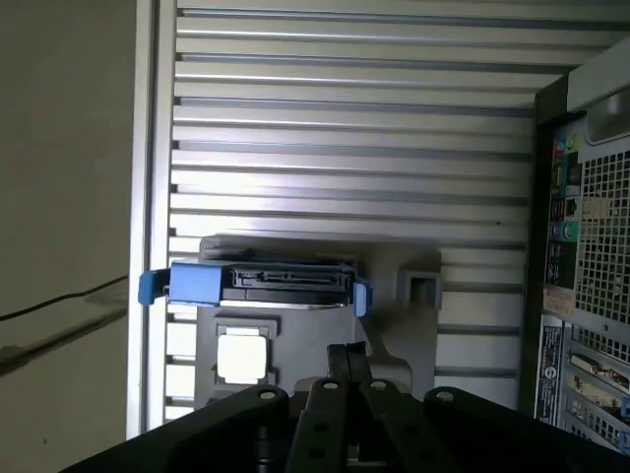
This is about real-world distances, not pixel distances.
the spot at <527, 41> → the spot at <263, 315> length ... 34.1 centimeters.
the spot at <263, 315> camera distance ... 34.5 centimeters.
the spot at <598, 99> depth value ... 25.8 centimeters.
camera-to-spot at <107, 99> distance ... 117.1 centimeters.
